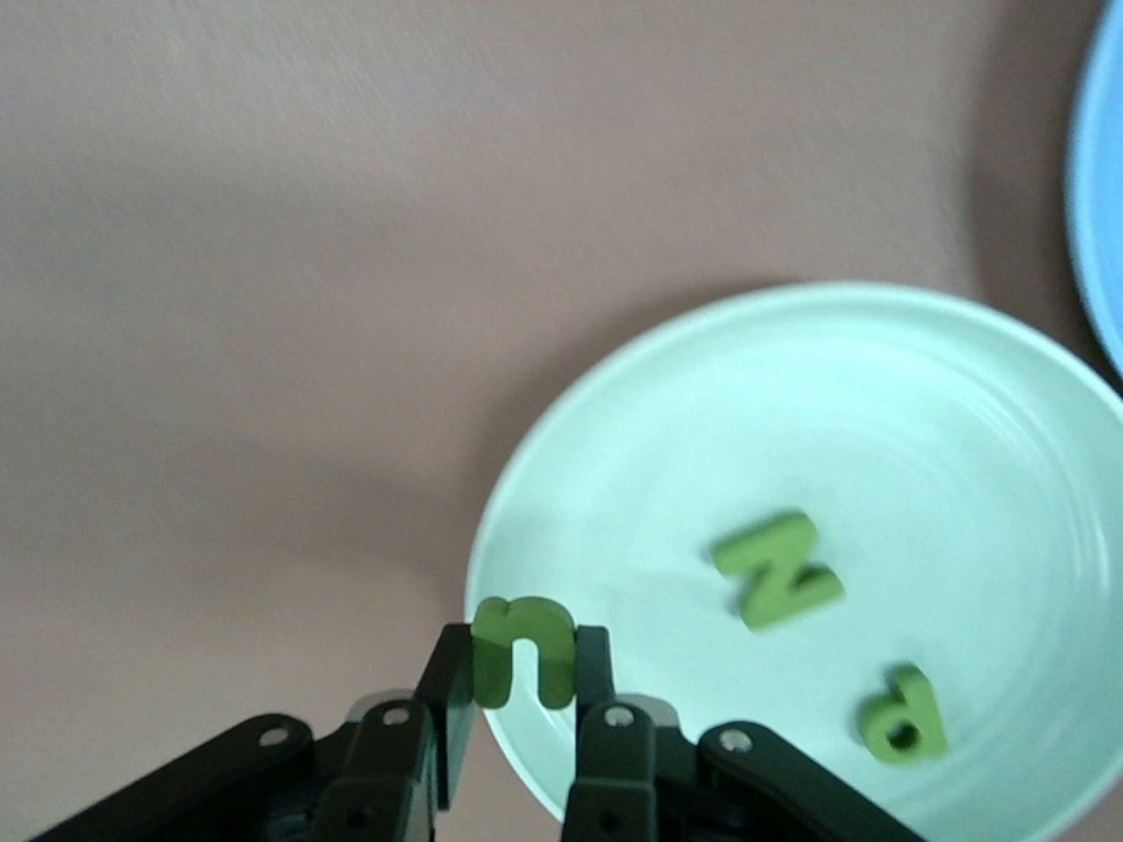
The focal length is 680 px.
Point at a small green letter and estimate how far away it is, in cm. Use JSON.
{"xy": [899, 723], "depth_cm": 21.7}
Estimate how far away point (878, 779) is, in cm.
22.7
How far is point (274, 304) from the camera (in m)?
0.20
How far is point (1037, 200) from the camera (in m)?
0.18
